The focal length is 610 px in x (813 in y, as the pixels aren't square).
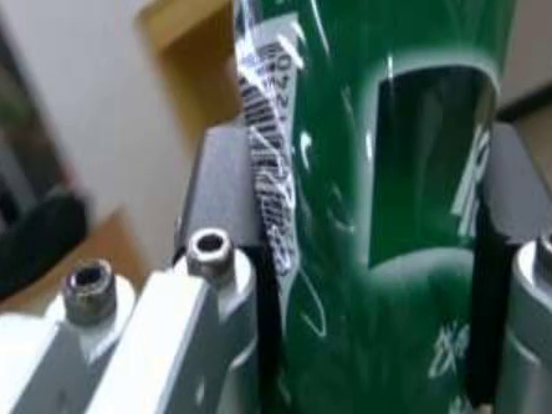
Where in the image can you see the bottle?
[382,178]

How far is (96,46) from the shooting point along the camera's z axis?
2.296 metres

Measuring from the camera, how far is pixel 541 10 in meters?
1.802

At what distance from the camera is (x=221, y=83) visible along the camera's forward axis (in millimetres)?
1747

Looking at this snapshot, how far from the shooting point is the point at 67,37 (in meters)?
2.332
